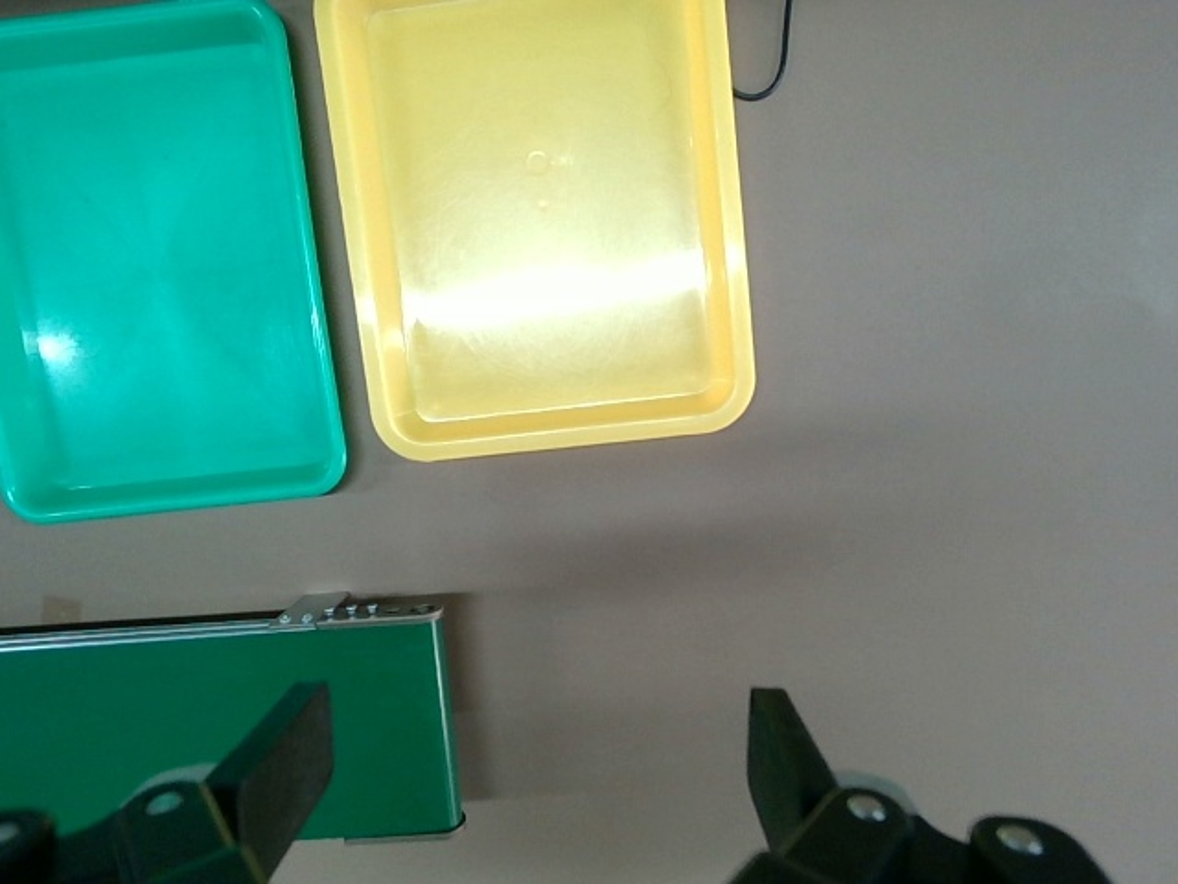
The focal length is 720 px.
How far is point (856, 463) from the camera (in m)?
0.517
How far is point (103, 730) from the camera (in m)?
0.477
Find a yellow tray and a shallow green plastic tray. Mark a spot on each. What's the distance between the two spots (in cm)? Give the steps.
Yellow tray: pixel (538, 148), depth ≈ 49.3 cm
Shallow green plastic tray: pixel (170, 385), depth ≈ 51.8 cm
Difference in the image plane ≈ 31.7 cm
Depth difference = 51.8 − 49.3 = 2.5 cm
Straight-line distance = √(difference in the image plane² + depth difference²) = √(31.7² + 2.5²) = 31.8 cm
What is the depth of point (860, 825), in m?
0.100
